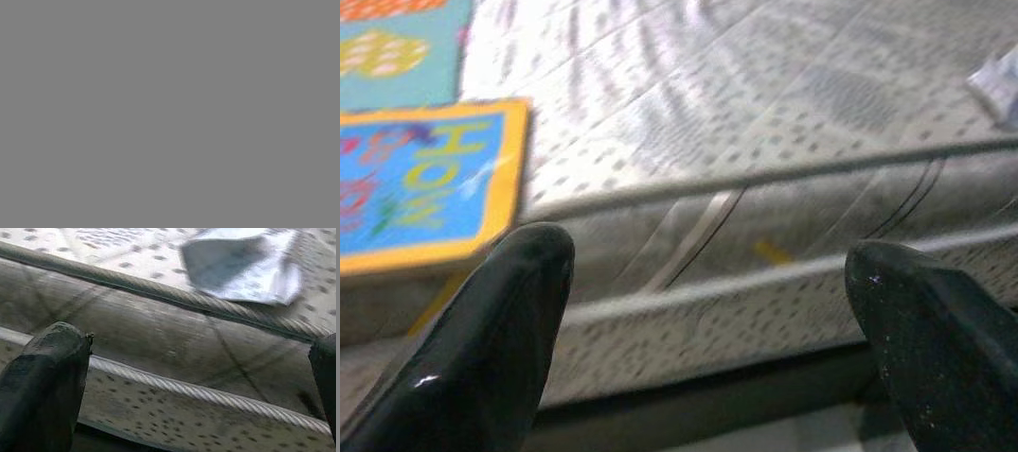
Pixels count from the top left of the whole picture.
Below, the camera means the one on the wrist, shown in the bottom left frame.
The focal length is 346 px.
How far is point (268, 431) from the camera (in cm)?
28.2
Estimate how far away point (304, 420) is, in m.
0.254
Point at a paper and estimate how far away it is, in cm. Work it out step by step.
Location: (243, 262)
Opposite edges: (185, 267), (288, 254)
Size in pixels = sqrt((288 - 185)^2 + (267 - 254)^2) = 104 px
Actual size ≈ 7.7 cm
Distance from the camera = focal length * actual size / size in pixels = 346 * 7.7 / 104 = 25.6 cm
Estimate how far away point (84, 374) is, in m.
0.096
